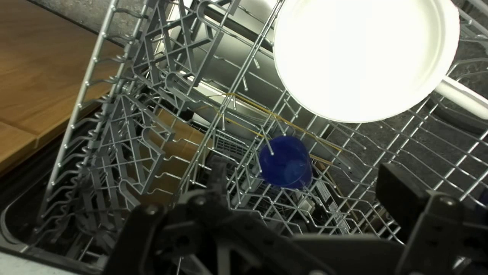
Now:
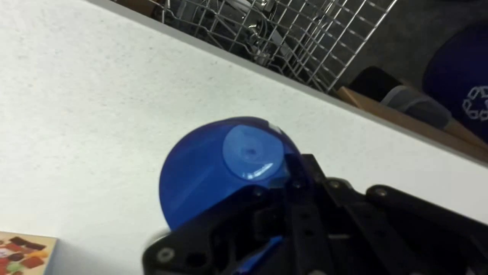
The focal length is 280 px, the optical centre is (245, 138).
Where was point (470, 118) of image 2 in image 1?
out of view
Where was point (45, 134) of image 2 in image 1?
out of view
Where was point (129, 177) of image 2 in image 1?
out of view
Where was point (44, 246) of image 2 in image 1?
out of view
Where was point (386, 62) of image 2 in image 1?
hidden
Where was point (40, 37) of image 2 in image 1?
out of view
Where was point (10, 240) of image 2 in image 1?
out of view
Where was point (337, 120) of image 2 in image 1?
out of view
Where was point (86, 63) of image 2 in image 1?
out of view
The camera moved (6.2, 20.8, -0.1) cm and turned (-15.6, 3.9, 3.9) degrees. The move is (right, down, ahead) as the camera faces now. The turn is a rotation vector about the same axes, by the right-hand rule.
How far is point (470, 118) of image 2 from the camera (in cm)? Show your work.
Match in image 1: out of view, so can't triangulate
Depth by eye ~ 129.6 cm
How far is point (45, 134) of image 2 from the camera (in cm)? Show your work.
Match in image 1: out of view, so can't triangulate
Depth by eye ~ 31.1 cm
